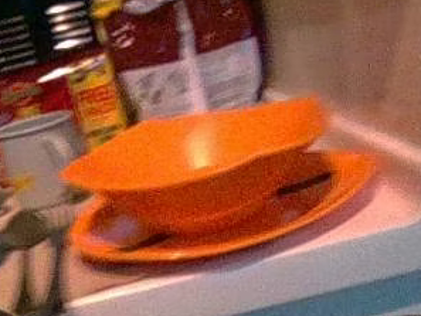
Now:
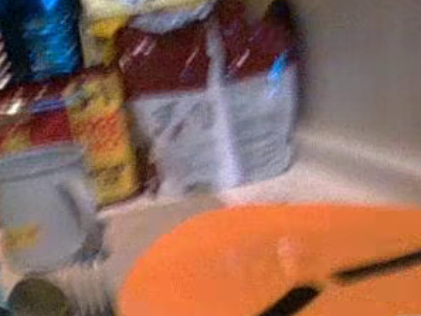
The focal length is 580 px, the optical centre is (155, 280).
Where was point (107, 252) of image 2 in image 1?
[88, 194]
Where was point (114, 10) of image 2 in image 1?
out of view
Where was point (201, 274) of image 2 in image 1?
hidden
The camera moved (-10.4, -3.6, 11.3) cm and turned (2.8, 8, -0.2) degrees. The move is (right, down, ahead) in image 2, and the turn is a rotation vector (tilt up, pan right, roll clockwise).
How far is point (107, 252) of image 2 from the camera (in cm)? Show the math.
In image 1: (88, 194)
Lens distortion: small
With the camera's turn undone = (88, 194) rotated by (-2.8, -8, 0.2) degrees = (5, 221)
Disparity in x = 5 − 107 = -102 px
Pixels from centre = 5 − 155 = -150 px
Depth = (focal length × move right − pixels from centre × move ahead) ÷ disparity = (580 × (-10.4) − (-150) × 11.3) ÷ (-102) = (-6032 − (-1695)) ÷ (-102) = -4337 ÷ (-102) = 42.5 cm
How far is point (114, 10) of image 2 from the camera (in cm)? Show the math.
In image 1: out of view, so can't triangulate
Estimated depth ≈ 61.0 cm
